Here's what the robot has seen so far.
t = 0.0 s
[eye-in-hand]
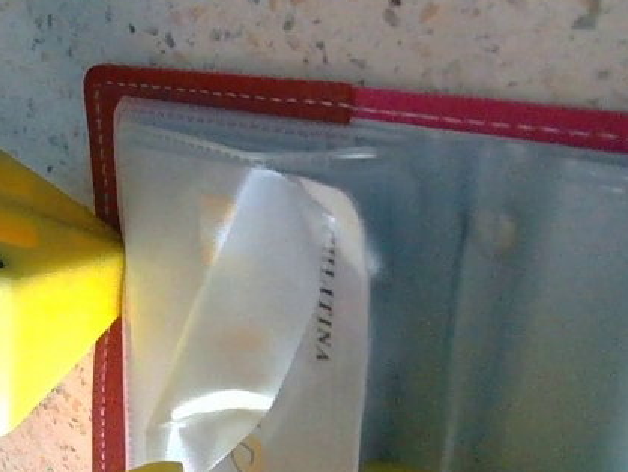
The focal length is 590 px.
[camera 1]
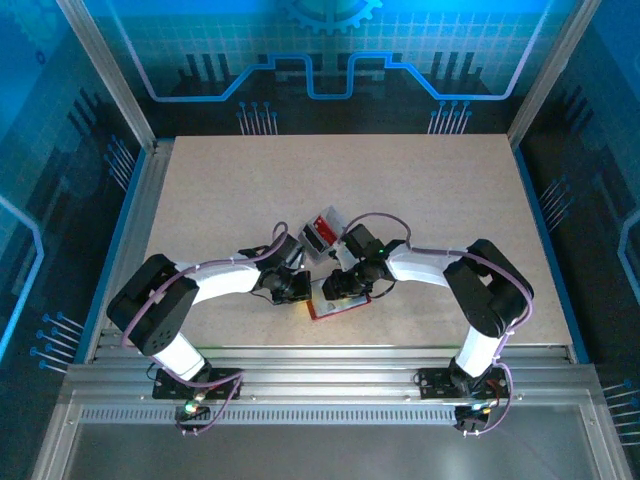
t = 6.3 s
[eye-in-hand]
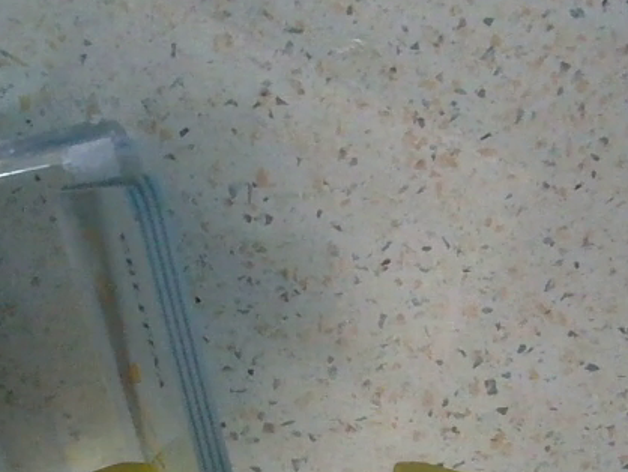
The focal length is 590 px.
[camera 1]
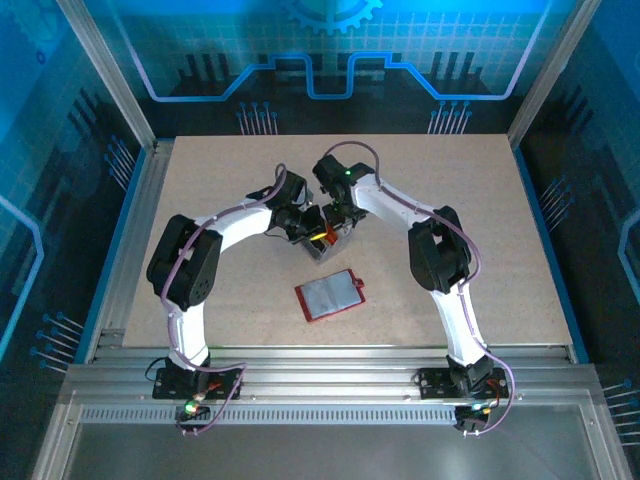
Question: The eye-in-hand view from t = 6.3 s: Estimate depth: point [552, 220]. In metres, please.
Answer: 0.152 meters.

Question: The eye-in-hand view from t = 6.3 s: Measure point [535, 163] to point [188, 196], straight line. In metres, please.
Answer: 0.084 meters.

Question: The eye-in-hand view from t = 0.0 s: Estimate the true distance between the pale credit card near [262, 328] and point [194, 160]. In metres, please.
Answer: 0.029 meters.

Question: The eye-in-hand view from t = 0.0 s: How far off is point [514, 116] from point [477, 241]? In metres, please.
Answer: 0.017 meters.

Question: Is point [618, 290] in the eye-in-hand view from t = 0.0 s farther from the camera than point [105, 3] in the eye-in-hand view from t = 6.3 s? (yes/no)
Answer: No.

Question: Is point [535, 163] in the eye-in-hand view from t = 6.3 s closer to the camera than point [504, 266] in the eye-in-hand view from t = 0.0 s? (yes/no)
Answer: No.

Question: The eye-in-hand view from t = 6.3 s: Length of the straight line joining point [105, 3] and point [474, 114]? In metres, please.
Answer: 0.087 meters.

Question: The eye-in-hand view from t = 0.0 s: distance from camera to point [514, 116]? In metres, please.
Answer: 0.076 meters.

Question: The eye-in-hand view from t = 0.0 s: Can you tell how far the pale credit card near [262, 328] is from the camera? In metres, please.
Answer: 0.092 meters.

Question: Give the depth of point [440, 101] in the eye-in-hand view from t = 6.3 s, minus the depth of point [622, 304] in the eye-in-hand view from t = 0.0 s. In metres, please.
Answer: 0.068 meters.

